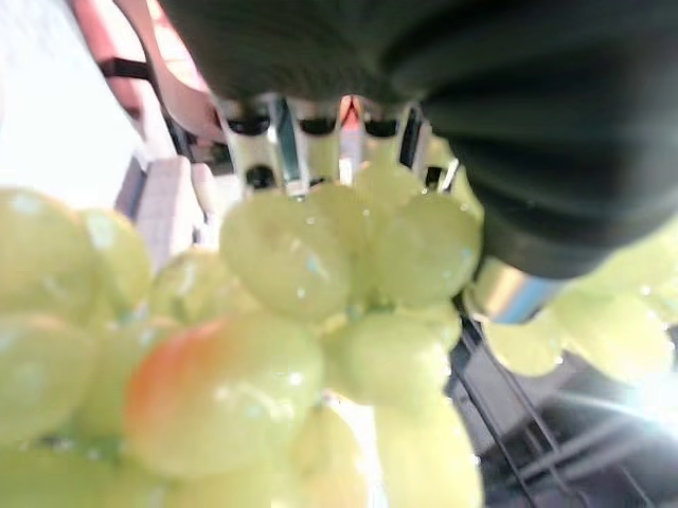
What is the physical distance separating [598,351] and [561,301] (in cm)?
1.8

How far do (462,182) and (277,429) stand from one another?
7.4 cm

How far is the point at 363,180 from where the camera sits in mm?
109

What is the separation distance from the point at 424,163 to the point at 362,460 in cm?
10.1

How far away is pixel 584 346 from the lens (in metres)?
0.102

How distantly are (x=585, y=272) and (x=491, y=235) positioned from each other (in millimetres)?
19

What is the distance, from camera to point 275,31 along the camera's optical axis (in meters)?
0.062

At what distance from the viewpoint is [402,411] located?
0.082 m

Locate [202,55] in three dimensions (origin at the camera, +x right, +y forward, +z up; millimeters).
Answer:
(-31, 71, 47)

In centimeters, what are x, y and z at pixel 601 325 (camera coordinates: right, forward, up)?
(7.5, 9.8, -1.4)

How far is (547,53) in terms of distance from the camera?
0.141ft

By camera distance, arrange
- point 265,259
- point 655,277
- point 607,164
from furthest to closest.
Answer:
point 655,277 → point 265,259 → point 607,164

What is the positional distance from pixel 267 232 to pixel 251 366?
29 mm

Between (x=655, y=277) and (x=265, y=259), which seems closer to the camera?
(x=265, y=259)

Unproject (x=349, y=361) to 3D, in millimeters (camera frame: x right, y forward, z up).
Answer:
(1, 84, -22)

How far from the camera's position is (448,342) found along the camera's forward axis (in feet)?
0.318

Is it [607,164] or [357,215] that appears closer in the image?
[607,164]

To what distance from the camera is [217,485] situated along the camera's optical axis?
59mm

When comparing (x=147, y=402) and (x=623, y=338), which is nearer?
(x=147, y=402)

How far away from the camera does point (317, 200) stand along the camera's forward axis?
81 mm

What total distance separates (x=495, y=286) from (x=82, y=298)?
0.090m

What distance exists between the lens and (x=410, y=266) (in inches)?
3.16

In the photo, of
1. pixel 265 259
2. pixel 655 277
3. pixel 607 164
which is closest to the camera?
pixel 607 164
